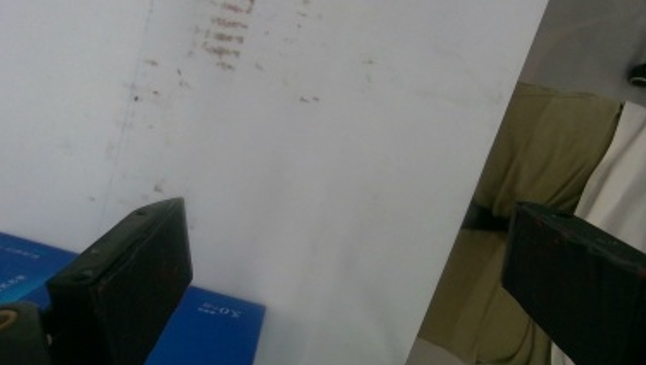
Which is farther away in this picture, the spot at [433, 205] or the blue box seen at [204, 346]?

the spot at [433, 205]

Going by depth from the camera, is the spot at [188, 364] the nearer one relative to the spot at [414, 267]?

yep

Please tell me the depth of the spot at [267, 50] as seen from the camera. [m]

0.304 meters

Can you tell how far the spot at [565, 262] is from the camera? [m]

0.078 meters

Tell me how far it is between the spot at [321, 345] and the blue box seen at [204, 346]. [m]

0.128 meters

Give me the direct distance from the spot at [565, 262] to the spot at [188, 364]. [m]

0.221 meters

